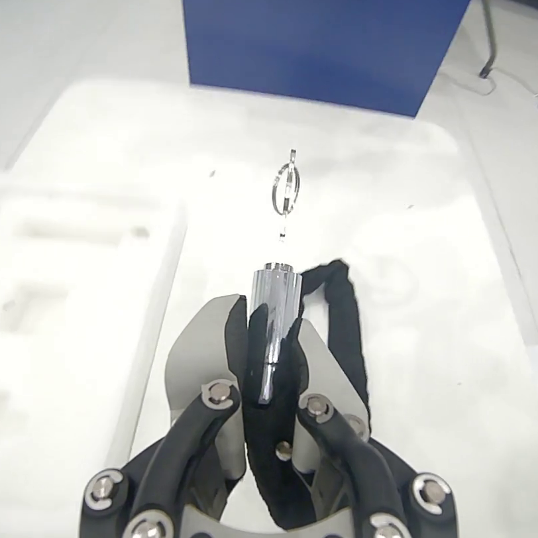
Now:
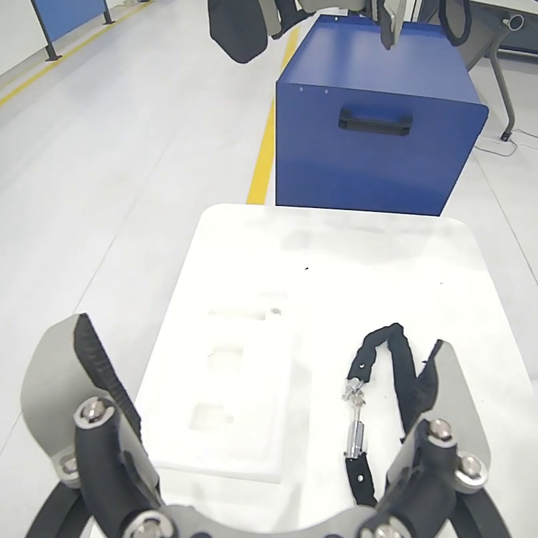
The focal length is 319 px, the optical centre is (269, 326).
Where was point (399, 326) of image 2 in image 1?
[342, 265]
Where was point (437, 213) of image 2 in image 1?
[411, 114]
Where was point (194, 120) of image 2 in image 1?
[127, 19]
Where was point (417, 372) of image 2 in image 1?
[364, 338]
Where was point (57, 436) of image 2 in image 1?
moved
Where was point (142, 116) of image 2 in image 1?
[62, 12]
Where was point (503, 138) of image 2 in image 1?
[482, 74]
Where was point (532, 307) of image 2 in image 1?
[498, 262]
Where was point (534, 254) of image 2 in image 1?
[505, 203]
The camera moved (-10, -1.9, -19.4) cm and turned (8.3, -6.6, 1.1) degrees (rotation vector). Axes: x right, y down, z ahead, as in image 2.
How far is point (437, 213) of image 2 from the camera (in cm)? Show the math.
Match in image 1: (411, 114)
Lens distortion: too large to triangulate
Depth ~ 73.9 cm
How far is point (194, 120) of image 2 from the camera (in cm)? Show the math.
Match in image 1: (127, 19)
Lens distortion: too large to triangulate
Depth ~ 223.4 cm
